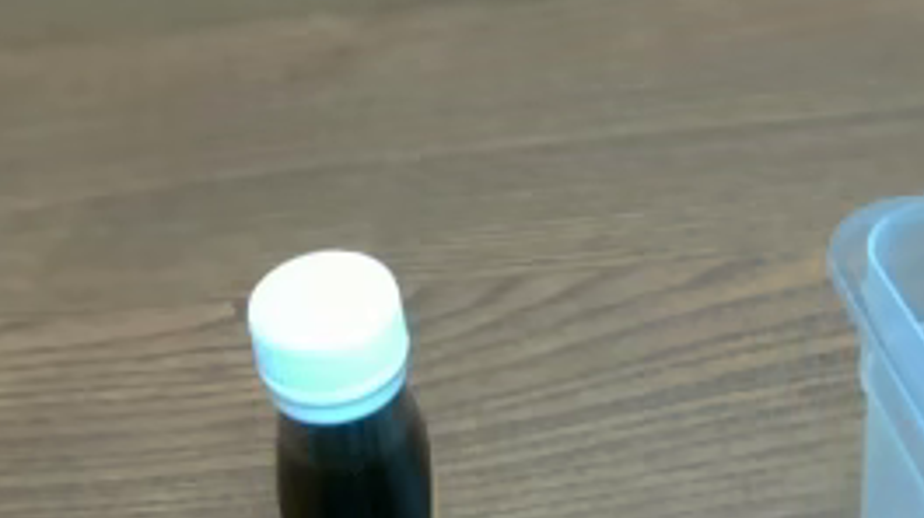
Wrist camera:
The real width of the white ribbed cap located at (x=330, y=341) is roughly 2.8 cm.
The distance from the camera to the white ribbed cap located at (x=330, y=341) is 20.8 cm.
